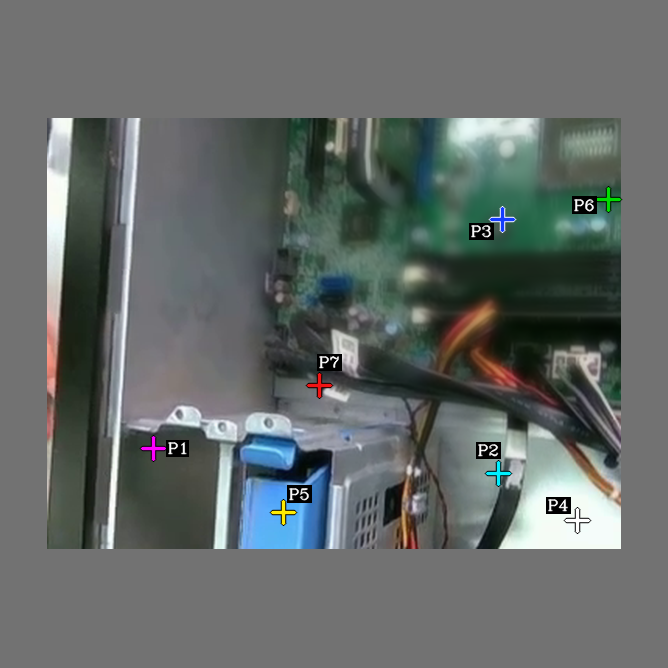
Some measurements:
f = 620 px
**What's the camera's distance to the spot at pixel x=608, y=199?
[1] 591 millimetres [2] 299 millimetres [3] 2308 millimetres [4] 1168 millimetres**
2

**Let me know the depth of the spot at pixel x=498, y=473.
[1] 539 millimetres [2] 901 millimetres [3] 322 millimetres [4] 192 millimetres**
3

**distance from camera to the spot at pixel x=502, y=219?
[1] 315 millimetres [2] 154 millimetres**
1

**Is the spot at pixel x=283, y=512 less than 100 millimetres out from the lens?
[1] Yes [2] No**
2

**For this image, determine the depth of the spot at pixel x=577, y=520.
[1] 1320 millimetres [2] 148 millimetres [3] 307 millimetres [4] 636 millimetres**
3

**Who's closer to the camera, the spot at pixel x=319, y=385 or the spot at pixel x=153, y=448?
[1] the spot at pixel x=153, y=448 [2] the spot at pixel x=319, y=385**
1

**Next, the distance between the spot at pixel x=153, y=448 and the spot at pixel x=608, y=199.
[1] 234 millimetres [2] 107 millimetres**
1

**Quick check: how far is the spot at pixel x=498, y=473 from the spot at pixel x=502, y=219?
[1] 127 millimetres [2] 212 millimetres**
1

